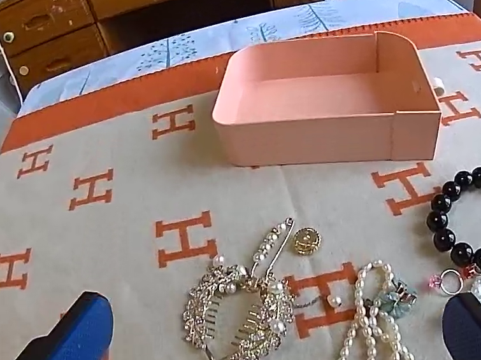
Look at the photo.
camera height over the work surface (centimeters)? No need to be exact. 23 centimetres.
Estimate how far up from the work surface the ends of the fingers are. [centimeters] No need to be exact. 11 centimetres.
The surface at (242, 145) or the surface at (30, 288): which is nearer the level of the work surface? The surface at (30, 288).
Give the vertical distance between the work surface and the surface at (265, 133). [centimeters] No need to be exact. 4 centimetres.
